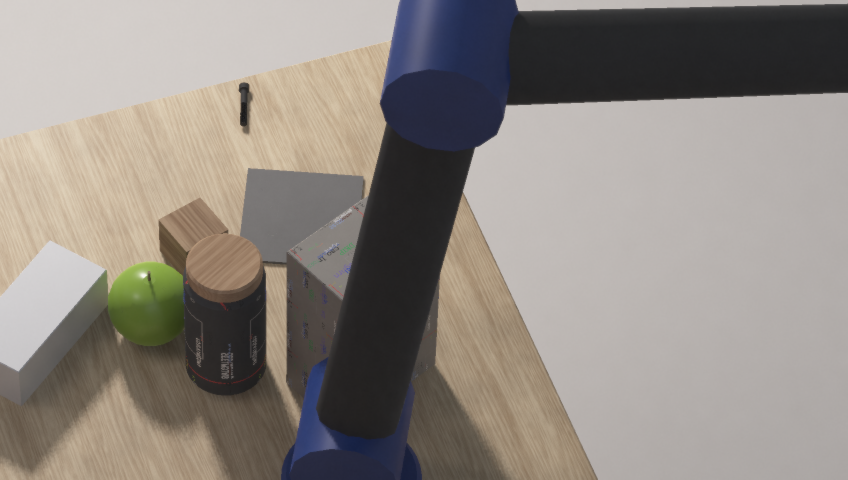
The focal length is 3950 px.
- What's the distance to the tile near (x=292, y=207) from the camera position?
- 3.33 metres.
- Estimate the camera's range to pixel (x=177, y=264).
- 3.28 metres.
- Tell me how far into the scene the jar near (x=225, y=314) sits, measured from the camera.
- 3.12 metres.
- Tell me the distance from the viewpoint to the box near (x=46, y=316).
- 3.20 metres.
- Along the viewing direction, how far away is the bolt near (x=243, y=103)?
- 3.40 metres.
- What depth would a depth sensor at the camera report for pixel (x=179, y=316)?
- 3.21 metres.
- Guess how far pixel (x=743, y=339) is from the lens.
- 4.02 metres.
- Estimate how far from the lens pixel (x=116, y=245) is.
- 3.30 metres.
